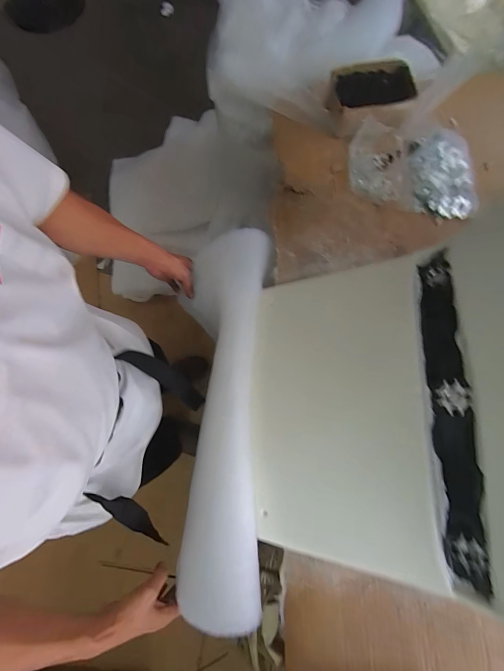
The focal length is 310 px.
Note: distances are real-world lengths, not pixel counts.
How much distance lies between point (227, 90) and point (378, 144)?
399 millimetres

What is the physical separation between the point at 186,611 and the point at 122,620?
8.5cm

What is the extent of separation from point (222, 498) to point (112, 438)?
20.8 centimetres

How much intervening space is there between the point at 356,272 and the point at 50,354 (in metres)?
0.449

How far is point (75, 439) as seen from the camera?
0.903 ft

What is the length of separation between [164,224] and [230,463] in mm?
1343

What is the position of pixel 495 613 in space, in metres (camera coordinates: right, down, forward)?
(0.255, 0.291, 0.327)

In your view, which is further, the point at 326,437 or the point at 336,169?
the point at 336,169

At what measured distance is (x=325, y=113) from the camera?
627 millimetres

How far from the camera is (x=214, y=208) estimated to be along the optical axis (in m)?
1.300

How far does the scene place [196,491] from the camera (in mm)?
518

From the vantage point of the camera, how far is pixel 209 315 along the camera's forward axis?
696 millimetres

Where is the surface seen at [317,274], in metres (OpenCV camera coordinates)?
(0.119, -0.112, 0.573)

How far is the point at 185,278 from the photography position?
0.632m

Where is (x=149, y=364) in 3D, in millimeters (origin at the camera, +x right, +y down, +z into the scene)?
(-147, 41, 447)

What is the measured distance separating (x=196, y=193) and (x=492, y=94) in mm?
1030

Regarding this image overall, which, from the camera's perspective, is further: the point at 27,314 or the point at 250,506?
the point at 250,506

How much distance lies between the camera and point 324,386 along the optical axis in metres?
0.552

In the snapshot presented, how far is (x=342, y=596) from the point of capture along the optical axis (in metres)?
0.443

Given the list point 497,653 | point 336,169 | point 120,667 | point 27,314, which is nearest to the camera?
point 27,314

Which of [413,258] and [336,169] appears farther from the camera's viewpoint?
[336,169]

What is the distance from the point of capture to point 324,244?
1.940 feet

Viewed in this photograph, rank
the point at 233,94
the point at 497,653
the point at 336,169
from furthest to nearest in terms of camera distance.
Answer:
the point at 233,94 → the point at 336,169 → the point at 497,653
